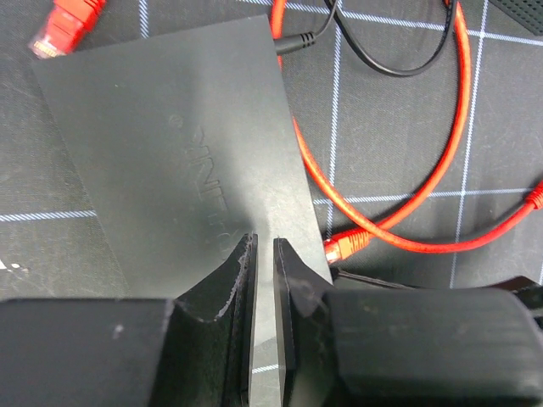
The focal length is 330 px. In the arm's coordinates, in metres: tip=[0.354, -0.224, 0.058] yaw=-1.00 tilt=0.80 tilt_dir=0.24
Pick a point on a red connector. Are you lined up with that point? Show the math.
Red connector: at (72, 17)
Spot straight below the gripper: (252, 236)
Offset right in the picture ≈ -0.074 m
Offset up in the picture ≈ 0.095 m
Picture right, in the arm's axes = (cos(yaw), sin(yaw)) = (cos(-1.00), sin(-1.00)) = (0.540, -0.841)
Picture up, in the arm's axes = (-sin(yaw), cos(yaw)) = (0.841, 0.540)
Move = offset right * picture right + offset up * picture up = -0.074 * (0.540, -0.841) + 0.095 * (0.841, 0.540) = (0.040, 0.114) m
Target = tip + move = (0.354, -0.224) + (0.040, 0.114) = (0.394, -0.110) m
Length of the move = sqrt(0.040^2 + 0.114^2) = 0.121 m
Lined up (within 0.02 m)? 0.121 >= 0.02, so no
